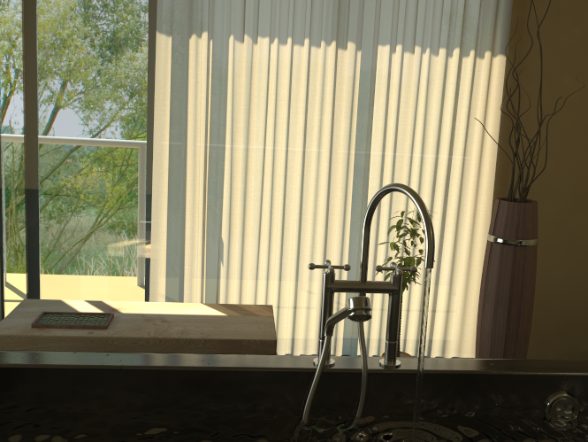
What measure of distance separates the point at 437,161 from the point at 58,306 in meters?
1.95

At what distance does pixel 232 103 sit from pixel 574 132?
1.79 m

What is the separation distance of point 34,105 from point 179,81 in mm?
778

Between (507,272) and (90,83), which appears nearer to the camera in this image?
(507,272)

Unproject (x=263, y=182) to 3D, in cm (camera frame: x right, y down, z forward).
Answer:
(-15, -19, 396)

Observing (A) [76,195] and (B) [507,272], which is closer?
(B) [507,272]

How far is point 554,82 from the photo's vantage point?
4008 millimetres

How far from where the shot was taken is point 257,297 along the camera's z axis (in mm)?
4059

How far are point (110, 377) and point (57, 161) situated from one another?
2.48 metres

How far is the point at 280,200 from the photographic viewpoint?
13.1 feet

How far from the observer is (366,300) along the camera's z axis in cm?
167

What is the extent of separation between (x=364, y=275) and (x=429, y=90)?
2271 mm

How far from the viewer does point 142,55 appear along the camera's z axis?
13.2 feet

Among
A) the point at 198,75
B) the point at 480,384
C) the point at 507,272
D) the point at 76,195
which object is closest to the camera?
the point at 480,384

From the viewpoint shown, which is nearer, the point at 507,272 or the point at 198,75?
the point at 507,272

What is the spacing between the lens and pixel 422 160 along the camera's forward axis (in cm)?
399

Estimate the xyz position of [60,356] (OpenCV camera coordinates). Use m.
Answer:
(-0.55, 0.32, 1.88)

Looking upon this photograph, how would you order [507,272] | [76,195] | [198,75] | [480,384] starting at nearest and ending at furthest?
[480,384] → [507,272] → [198,75] → [76,195]

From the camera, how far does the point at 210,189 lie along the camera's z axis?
13.0 ft

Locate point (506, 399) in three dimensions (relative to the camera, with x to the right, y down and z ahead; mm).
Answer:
(524, 441, 1902)

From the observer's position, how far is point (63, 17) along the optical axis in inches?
157

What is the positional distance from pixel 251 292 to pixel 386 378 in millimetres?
2245

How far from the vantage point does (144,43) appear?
402cm
